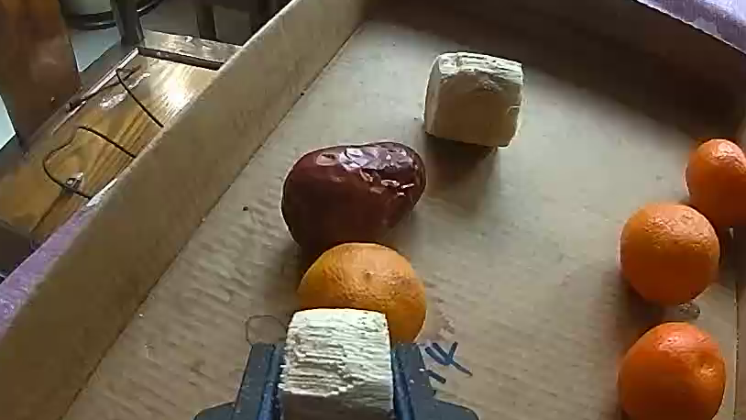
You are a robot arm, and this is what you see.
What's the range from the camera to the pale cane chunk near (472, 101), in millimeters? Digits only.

186

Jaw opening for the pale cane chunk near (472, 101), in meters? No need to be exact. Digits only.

0.03

